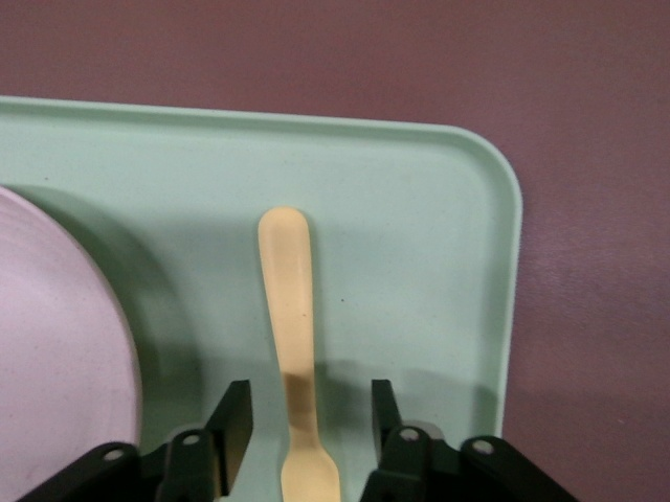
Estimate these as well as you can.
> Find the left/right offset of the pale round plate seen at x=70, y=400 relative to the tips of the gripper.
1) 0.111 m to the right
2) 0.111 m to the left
2)
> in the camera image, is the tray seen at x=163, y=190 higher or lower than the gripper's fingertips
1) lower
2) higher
2)
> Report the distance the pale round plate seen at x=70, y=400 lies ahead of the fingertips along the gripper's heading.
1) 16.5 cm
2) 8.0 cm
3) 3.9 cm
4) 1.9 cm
4)
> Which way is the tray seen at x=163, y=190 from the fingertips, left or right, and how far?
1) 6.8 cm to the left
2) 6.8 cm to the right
1)
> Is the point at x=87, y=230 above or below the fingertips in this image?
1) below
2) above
2)
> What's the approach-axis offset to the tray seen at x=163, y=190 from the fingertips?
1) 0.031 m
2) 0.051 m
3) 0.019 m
1)
